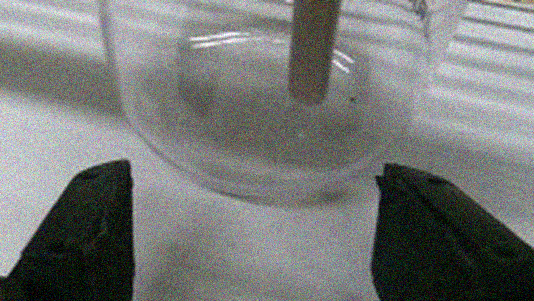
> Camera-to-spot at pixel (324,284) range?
11.6 centimetres
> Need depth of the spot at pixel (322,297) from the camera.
11.4 centimetres
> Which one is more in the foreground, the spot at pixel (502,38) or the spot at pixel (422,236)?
the spot at pixel (422,236)
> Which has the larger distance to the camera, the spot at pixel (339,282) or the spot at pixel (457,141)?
the spot at pixel (457,141)
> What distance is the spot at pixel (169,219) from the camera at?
12.2 centimetres
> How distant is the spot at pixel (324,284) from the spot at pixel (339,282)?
0.3 centimetres
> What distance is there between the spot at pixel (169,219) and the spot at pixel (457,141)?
7.4 centimetres
